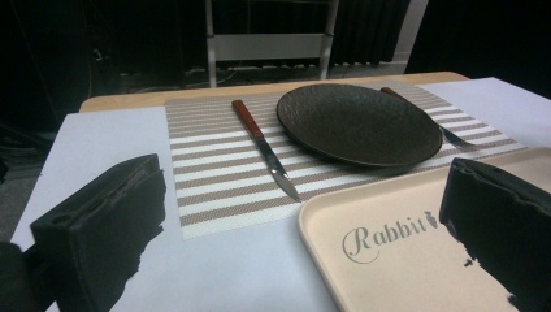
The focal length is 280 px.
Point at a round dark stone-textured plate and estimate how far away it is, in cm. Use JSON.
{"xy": [360, 126], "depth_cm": 37.4}
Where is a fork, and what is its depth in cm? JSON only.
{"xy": [456, 141], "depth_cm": 37.8}
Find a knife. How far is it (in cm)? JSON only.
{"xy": [276, 169], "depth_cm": 29.8}
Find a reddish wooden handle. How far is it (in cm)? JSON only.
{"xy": [239, 108], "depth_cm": 38.9}
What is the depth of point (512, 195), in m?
0.064
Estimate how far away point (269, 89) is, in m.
0.524
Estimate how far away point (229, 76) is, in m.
2.100
